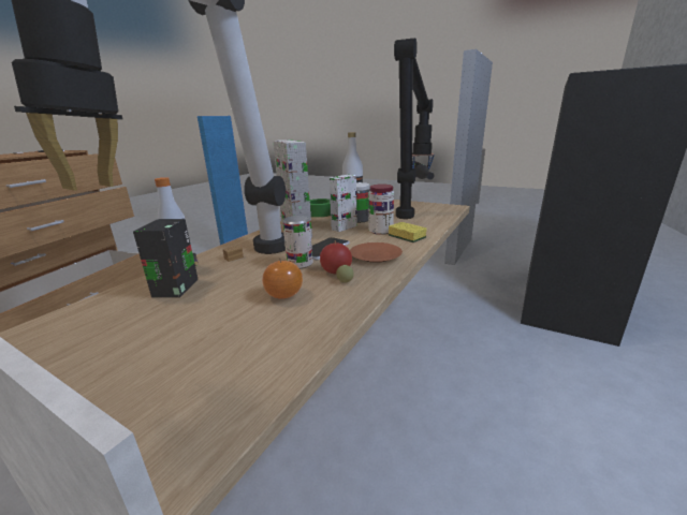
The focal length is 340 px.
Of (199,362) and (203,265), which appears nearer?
(199,362)

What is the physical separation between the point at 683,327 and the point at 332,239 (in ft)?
5.734

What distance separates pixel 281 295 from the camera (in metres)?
0.674

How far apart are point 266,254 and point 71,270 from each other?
1418 millimetres

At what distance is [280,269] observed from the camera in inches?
26.28

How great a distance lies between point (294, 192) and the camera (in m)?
0.994

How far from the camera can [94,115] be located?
420 millimetres

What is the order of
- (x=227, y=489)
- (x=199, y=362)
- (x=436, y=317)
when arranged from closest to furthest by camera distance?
(x=227, y=489)
(x=199, y=362)
(x=436, y=317)

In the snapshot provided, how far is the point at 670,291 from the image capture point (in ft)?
6.169

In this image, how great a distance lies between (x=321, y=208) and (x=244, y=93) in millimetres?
570

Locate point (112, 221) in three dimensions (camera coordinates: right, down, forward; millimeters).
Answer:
(-1136, -177, 1649)

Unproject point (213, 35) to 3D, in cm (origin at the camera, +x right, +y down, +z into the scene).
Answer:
(-26.9, -45.7, 69.2)

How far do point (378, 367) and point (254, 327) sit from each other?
89.1 cm

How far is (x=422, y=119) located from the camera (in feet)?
4.496

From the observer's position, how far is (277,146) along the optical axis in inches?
41.31

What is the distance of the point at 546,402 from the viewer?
1183 millimetres

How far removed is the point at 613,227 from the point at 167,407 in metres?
1.588

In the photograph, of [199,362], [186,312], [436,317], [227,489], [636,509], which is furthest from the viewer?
[436,317]

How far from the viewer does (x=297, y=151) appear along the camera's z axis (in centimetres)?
95.8

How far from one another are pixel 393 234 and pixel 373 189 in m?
0.152

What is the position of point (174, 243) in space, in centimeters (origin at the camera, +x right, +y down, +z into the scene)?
(-35.3, -3.0, 70.1)

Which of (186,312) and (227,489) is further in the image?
(186,312)

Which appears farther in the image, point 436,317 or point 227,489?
point 436,317
